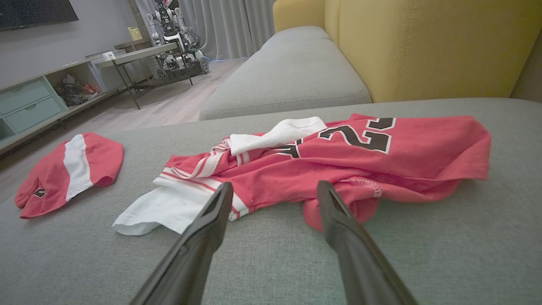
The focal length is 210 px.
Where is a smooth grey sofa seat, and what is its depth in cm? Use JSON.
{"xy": [460, 244], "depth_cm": 17.2}
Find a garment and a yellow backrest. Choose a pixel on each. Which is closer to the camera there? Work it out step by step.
Garment: pixel (399, 159), depth ≈ 19.7 cm
Yellow backrest: pixel (430, 49), depth ≈ 45.0 cm
Compare the depths: 19.7 < 45.0
Closer: garment
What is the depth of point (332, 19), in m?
1.510
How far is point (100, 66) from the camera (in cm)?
185.2
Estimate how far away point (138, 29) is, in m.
2.514
